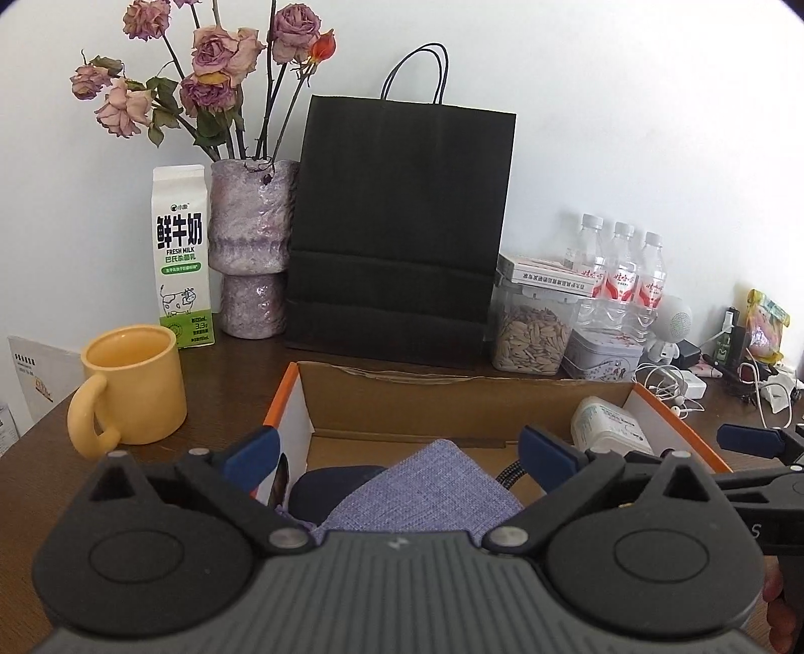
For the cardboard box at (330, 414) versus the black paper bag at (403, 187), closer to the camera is the cardboard box.
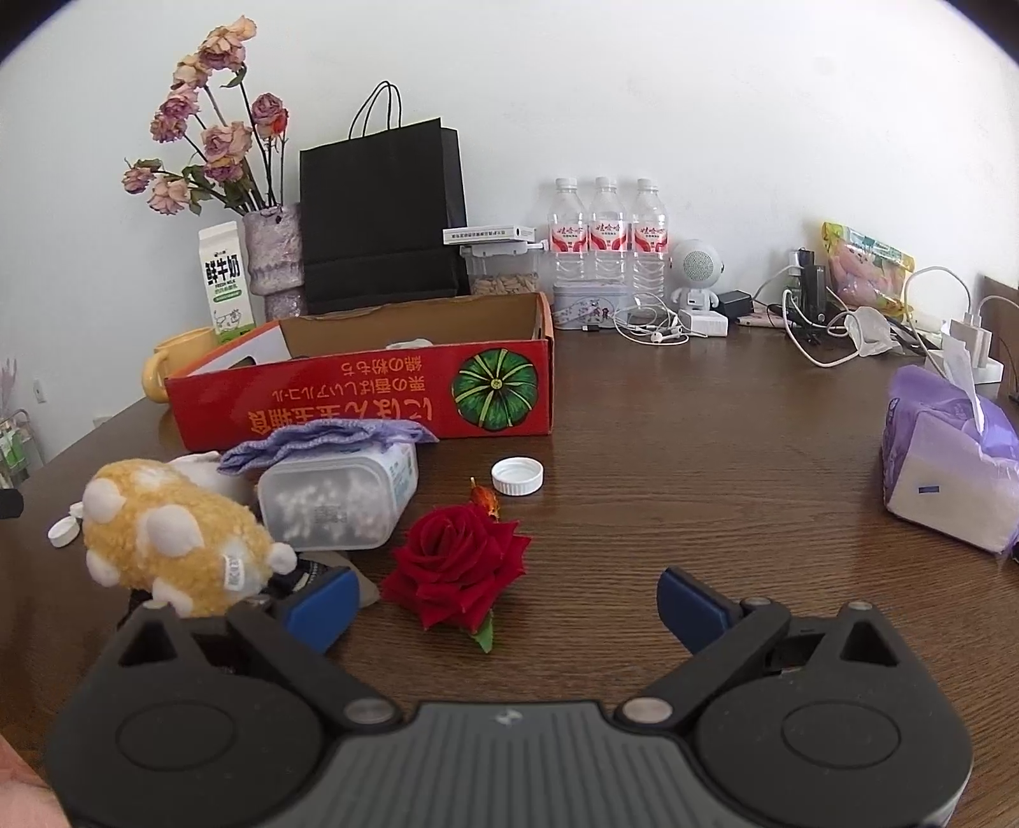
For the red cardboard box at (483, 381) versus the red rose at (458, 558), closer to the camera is the red rose.
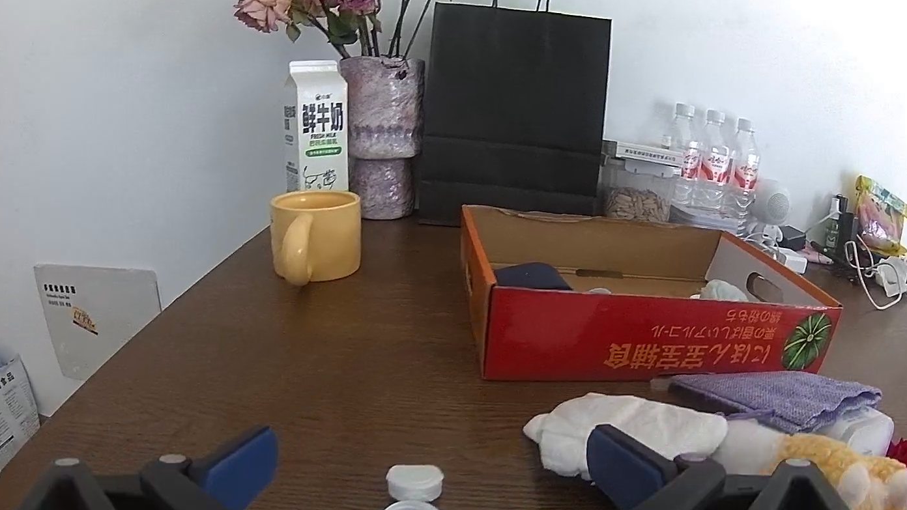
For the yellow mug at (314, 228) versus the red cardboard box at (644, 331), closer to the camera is the red cardboard box.
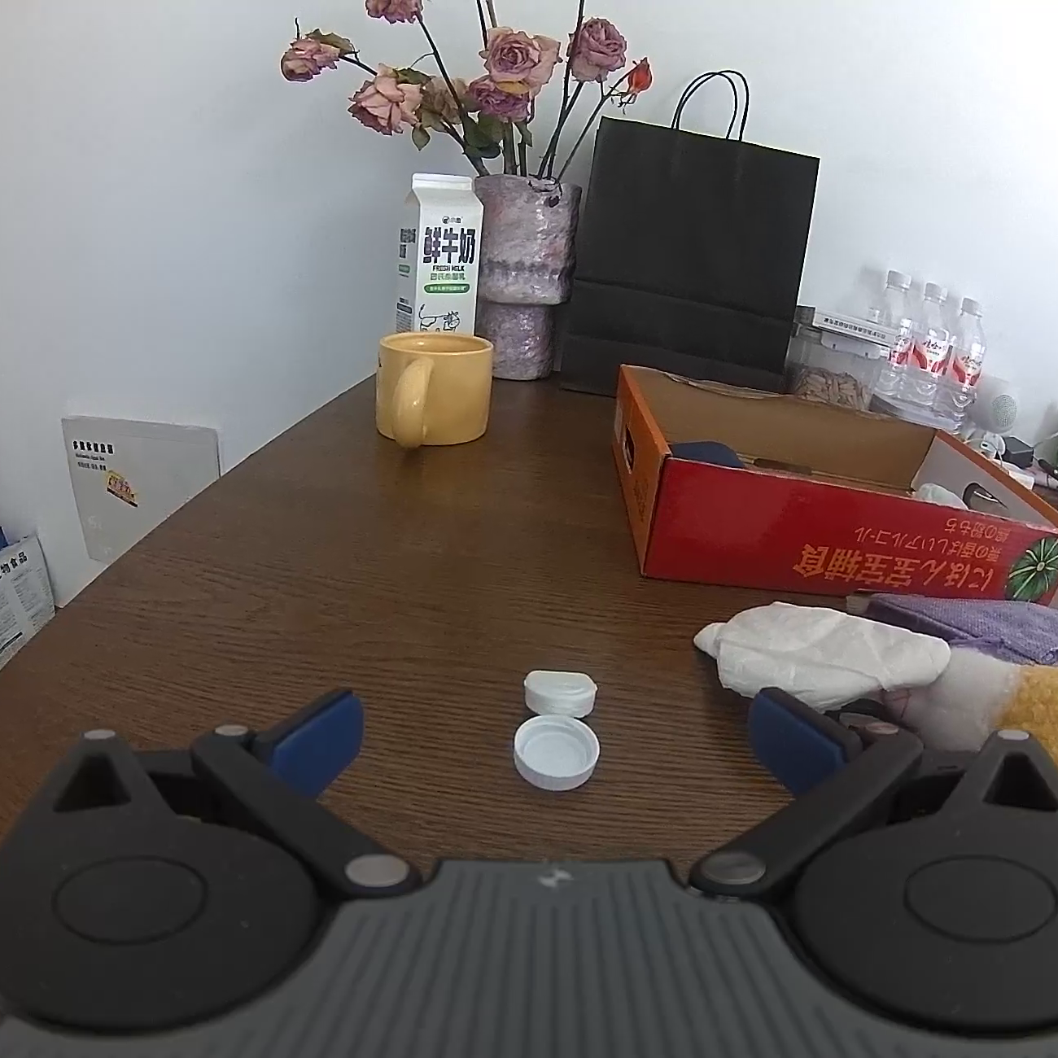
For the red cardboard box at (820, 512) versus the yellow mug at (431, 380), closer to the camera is the red cardboard box.
